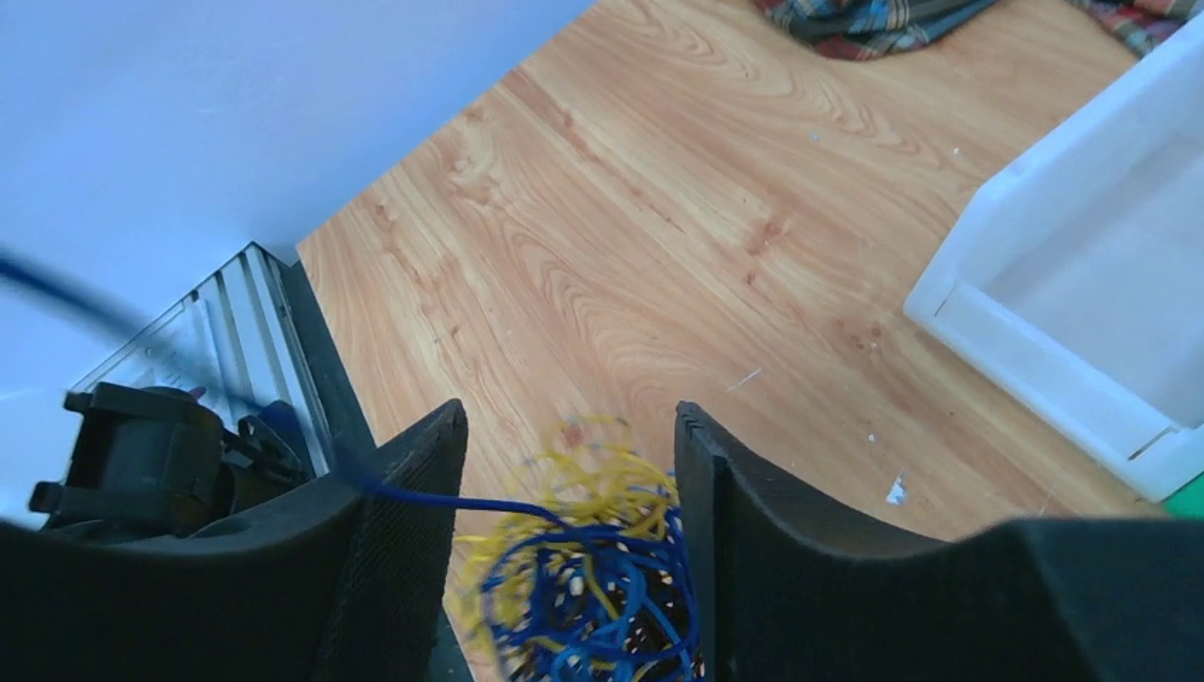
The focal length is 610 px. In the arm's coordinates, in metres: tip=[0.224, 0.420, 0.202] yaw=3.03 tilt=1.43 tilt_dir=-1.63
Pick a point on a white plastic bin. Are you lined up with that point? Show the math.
White plastic bin: pixel (1059, 291)
Where the gripper would land if lowered straight down: (721, 567)
Error right in the picture: about 0.180 m
Error up in the picture: about 0.115 m
Picture right, in the arm's axes = (cos(yaw), sin(yaw)) = (cos(3.03), sin(3.03)) = (-0.994, 0.111)
Picture up, in the arm's axes = (-sin(yaw), cos(yaw)) = (-0.111, -0.994)
Move = error right * picture right + error up * picture up = 0.180 * (-0.994, 0.111) + 0.115 * (-0.111, -0.994) = (-0.192, -0.094) m
Goal = tip + move = (0.224, 0.420) + (-0.192, -0.094) = (0.032, 0.326) m
Distance to move = sqrt((-0.192)^2 + (-0.094)^2) = 0.214 m
Lined up (within 0.02 m)? 0.214 >= 0.02, so no
